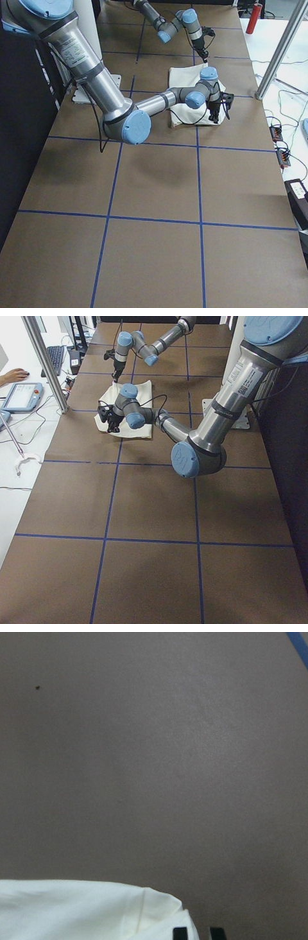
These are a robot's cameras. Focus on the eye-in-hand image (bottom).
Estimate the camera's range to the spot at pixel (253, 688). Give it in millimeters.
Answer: The spot at pixel (253, 688) sits about 229 mm away.
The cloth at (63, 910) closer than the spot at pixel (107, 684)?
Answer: Yes
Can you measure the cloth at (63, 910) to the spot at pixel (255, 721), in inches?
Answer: About 7.5 in, straight-line.
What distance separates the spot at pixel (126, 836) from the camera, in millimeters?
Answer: The camera is 210 mm from the spot at pixel (126, 836).
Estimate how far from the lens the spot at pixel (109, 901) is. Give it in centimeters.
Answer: 19.9 cm.
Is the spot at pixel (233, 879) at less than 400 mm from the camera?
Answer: Yes
